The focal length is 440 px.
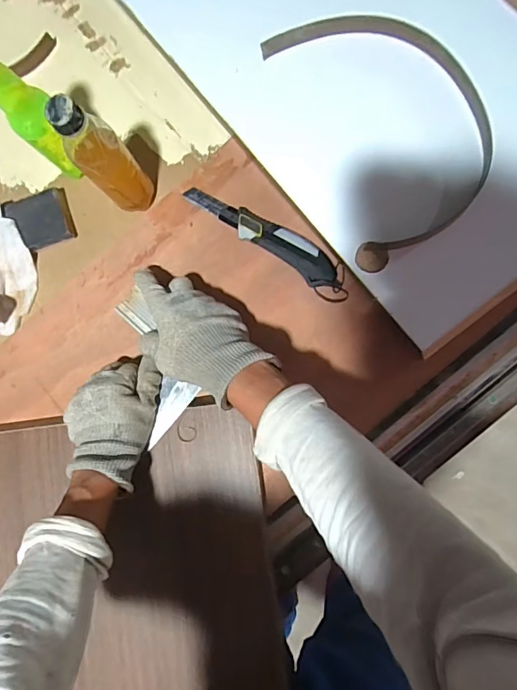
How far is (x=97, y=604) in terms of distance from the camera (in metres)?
0.485

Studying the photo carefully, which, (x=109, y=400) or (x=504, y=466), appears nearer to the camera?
(x=109, y=400)

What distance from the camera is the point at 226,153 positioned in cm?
53.7

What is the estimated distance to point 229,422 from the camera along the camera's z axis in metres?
0.486

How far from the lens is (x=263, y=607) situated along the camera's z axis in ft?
1.497

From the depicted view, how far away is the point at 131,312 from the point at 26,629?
1.019 ft

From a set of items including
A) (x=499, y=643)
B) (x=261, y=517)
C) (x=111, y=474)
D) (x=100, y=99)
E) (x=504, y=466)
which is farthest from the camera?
(x=504, y=466)

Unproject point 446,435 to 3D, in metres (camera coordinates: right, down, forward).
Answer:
(0.247, 0.119, 0.583)

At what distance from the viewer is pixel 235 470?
48.2 centimetres

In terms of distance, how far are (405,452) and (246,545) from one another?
225 millimetres

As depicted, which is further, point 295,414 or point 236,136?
point 236,136

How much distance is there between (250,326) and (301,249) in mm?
104

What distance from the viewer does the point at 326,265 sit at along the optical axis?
1.622 feet

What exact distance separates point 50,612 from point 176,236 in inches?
15.60

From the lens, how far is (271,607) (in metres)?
0.455

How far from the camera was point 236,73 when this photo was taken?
1.729ft

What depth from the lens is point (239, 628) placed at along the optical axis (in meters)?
0.459

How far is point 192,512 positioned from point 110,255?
1.052ft

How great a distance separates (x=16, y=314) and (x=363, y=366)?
437 millimetres

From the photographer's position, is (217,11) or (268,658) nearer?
(268,658)

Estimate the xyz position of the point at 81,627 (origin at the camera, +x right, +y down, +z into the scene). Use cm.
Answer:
(-13.3, 21.2, 33.0)

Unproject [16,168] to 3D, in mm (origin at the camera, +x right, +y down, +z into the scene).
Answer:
(-322, -235, 589)

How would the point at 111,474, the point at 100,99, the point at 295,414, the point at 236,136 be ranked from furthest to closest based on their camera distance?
1. the point at 100,99
2. the point at 236,136
3. the point at 111,474
4. the point at 295,414
